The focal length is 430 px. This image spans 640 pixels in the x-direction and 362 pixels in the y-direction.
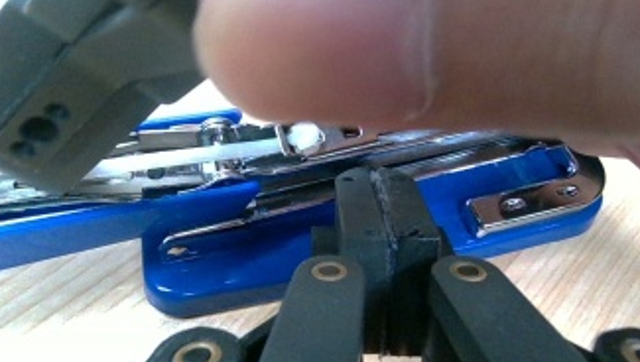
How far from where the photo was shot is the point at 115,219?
9.8 cm

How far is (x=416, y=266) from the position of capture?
0.07 metres

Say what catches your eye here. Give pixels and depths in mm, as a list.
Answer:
- blue stapler (237, 258): 107 mm

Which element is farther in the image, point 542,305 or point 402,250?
point 542,305

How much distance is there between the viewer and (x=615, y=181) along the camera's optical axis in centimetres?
14.1

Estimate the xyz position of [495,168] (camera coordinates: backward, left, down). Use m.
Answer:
(-0.124, -0.051, -0.004)

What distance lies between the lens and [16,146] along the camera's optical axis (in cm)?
7.6

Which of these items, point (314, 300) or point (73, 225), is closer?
point (314, 300)

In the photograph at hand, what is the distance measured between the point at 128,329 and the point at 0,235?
3.6 cm

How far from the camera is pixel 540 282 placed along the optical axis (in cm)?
11.8

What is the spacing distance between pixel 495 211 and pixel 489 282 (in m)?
0.05

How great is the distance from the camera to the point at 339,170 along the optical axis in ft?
0.33

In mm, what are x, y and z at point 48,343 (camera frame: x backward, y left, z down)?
(-103, 66, 40)

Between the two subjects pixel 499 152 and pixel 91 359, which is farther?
pixel 499 152

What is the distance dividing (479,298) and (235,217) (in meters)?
0.07

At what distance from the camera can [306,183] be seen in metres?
0.10

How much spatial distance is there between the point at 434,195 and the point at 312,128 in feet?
0.12

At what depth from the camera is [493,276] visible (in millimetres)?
69
